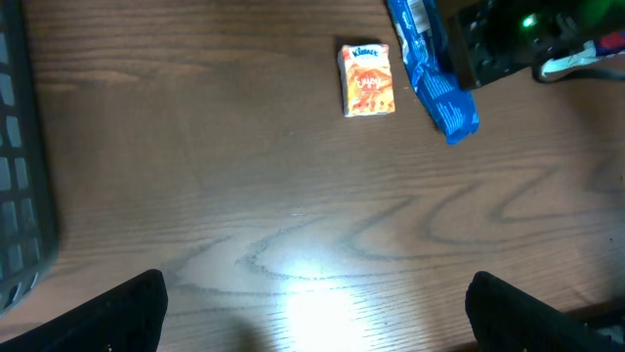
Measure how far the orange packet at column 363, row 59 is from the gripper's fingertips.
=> 29.6cm.
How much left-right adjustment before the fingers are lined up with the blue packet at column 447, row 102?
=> Right by 14.9cm.
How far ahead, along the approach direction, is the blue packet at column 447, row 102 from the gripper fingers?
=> 28.4cm.
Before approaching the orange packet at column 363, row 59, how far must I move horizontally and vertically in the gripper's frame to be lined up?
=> Right by 5.3cm; up by 3.6cm.
